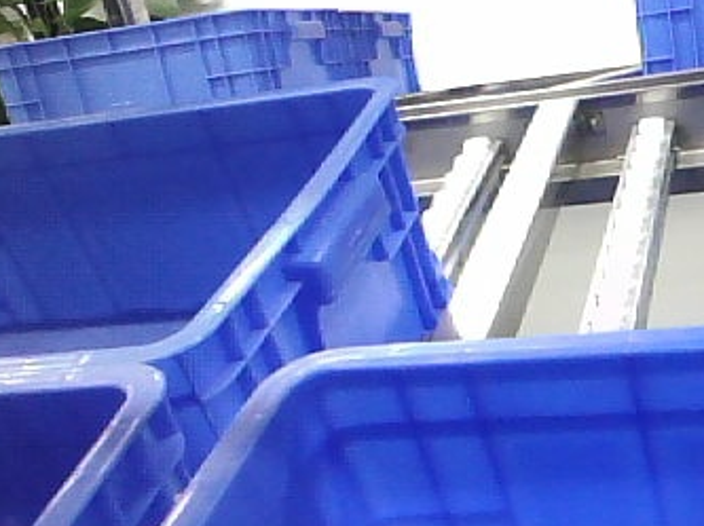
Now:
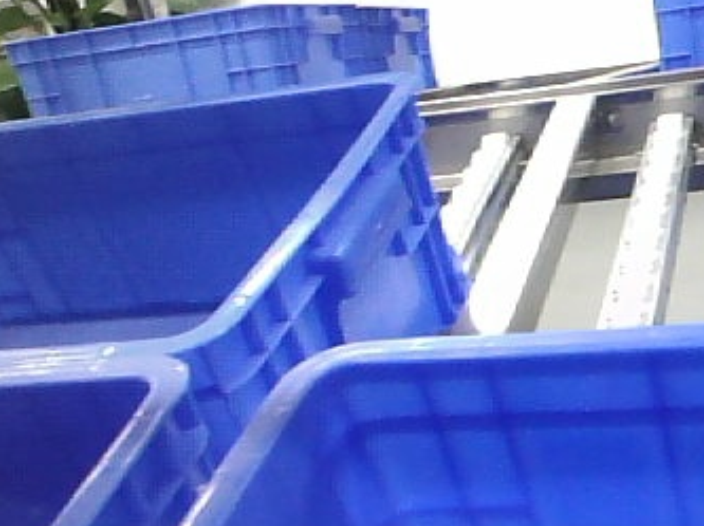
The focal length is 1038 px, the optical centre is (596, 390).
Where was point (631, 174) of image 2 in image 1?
[613, 178]
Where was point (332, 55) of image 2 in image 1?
[314, 60]
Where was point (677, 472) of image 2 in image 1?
[656, 476]
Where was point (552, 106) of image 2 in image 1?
[535, 110]
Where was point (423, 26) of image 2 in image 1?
[406, 30]
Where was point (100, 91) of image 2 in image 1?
[79, 97]
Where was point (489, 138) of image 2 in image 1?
[471, 142]
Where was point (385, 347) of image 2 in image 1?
[364, 353]
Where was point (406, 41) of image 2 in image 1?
[389, 45]
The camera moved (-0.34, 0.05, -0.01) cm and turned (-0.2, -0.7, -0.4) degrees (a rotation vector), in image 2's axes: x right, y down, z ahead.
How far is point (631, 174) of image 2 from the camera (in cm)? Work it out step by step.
Same point in image 1: (613, 178)
Lens distortion: small
Without the rotation = (613, 178) rotated by (0.2, 0.7, 0.4) degrees = (627, 174)
Shift in x = 627 − 631 = -4 px, too small to triangulate
Depth ≈ 101.3 cm
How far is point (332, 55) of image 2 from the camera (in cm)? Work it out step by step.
Same point in image 1: (314, 60)
Lens distortion: small
Without the rotation = (314, 60) rotated by (0.2, 0.7, 0.4) degrees = (330, 55)
Shift in x = 330 − 332 = -2 px, too small to triangulate
Depth ≈ 159.6 cm
